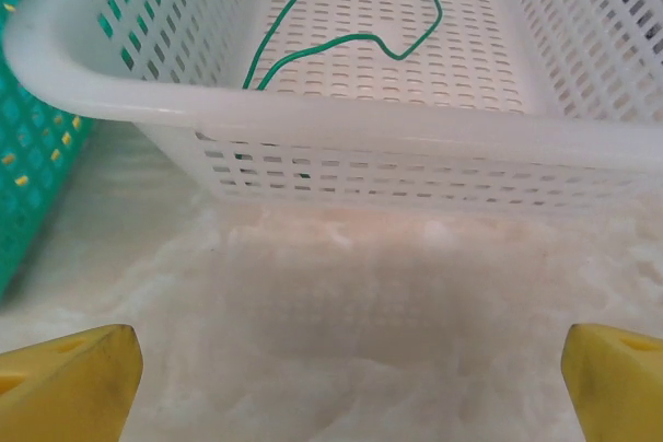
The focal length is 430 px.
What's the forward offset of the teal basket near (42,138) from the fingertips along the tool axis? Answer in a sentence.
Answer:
The approach-axis offset between the TCP and the teal basket near (42,138) is 105 mm.
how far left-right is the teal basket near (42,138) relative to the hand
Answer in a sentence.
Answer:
For the fingers to line up with the teal basket near (42,138), the hand should shift 133 mm to the left.
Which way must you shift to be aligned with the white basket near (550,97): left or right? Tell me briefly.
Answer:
The white basket near (550,97) lies to the gripper's right.
